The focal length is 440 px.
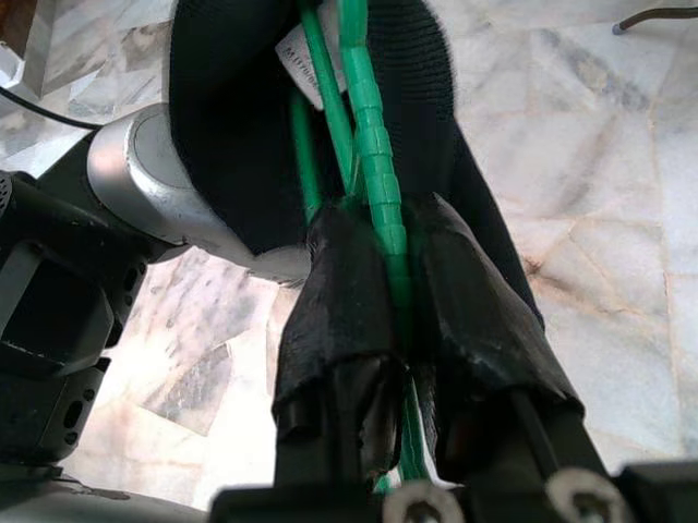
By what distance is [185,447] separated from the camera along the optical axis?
36.55 inches

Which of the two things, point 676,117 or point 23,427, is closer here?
point 23,427

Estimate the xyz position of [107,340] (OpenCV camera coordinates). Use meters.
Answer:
(-0.116, 0.039, 0.210)

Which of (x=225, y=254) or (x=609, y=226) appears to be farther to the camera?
(x=609, y=226)

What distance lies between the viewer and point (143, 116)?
0.24m

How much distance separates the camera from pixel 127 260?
22.8 centimetres

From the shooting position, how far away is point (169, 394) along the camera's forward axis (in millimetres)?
987

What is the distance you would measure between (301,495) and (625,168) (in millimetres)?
984

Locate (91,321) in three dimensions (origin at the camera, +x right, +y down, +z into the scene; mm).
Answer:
(-117, 29, 197)

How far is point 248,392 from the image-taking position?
922mm

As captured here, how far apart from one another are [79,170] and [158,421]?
885mm

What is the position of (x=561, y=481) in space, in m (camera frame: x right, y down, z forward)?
(0.031, 0.033, 0.064)

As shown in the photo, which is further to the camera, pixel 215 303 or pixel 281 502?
pixel 215 303

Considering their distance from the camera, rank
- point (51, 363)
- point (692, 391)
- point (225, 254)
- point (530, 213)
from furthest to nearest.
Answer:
point (530, 213)
point (692, 391)
point (225, 254)
point (51, 363)

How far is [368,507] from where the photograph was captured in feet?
0.21

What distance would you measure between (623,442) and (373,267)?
0.86 m

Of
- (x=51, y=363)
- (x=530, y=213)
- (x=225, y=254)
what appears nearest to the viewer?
(x=51, y=363)

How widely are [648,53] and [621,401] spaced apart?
2.265 feet

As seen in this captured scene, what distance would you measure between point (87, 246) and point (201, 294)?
2.908 feet

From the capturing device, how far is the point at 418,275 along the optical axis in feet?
0.22

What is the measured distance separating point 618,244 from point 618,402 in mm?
289

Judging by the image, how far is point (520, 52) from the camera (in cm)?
97.4

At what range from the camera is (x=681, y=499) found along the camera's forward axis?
64mm
